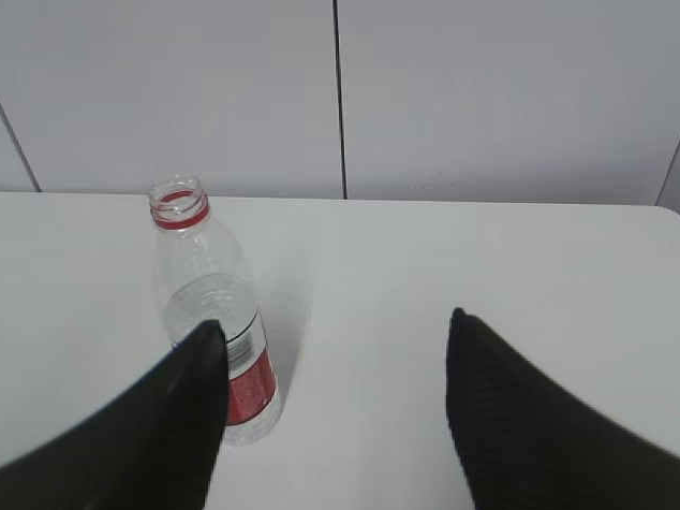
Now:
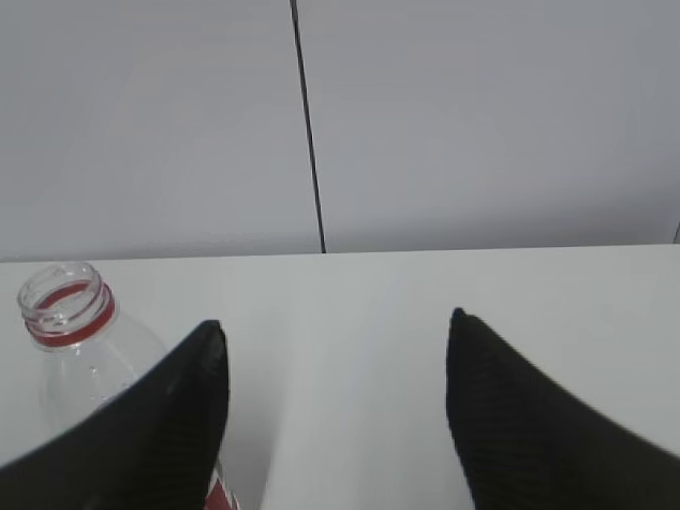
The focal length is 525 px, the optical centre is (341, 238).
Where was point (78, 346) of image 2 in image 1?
[184, 231]
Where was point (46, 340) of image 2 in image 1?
[164, 224]
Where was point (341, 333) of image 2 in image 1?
[358, 263]
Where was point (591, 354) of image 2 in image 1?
[565, 290]
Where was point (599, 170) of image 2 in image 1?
[592, 136]
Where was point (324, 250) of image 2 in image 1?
[345, 196]
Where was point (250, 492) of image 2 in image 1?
[281, 374]
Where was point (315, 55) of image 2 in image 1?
[349, 22]
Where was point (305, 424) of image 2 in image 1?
[325, 330]
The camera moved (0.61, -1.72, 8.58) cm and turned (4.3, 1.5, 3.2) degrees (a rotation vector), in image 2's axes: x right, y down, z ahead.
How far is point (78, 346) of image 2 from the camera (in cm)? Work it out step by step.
Match in image 1: (184, 231)
Lens distortion: small
Corrected for the turn = (184, 231) rotated by (-4.3, -1.5, -3.2) degrees = (169, 280)
Parallax in x = 169 - 78 = 91 px
Pixels from centre = 169 - 341 = -172 px
Depth = (focal length · move right - pixels from centre · move ahead) / parallax = (525 · 0.61 - (-172) · 8.58) / 91 = (320.25 - (-1475.76)) / 91 = 1796.01 / 91 = 19.7 cm
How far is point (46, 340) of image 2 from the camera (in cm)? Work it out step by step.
Match in image 1: (164, 224)
Lens distortion: small
Corrected for the turn = (164, 224) rotated by (-4.3, -1.5, -3.2) degrees = (149, 274)
Parallax in x = 149 - 46 = 103 px
Pixels from centre = 149 - 341 = -192 px
Depth = (focal length · move right - pixels from centre · move ahead) / parallax = (525 · 0.61 - (-192) · 8.58) / 103 = (320.25 - (-1647.36)) / 103 = 1967.61 / 103 = 19.1 cm
